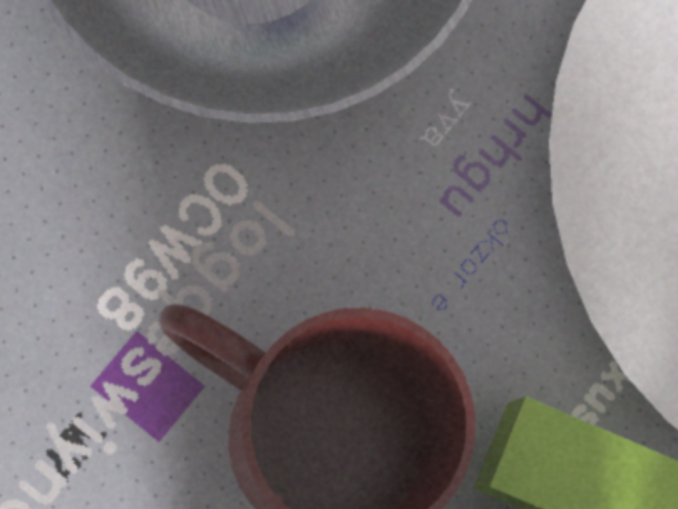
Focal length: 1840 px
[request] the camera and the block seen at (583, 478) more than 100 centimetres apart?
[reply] no
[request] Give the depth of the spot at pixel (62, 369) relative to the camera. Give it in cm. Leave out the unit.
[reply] 66.4
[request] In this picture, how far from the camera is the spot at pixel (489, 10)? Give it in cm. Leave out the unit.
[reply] 70.0
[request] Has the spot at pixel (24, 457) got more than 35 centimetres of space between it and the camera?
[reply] yes
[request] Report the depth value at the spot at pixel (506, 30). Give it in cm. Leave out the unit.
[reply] 70.0
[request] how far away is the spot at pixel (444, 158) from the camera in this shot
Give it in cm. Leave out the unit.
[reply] 69.0
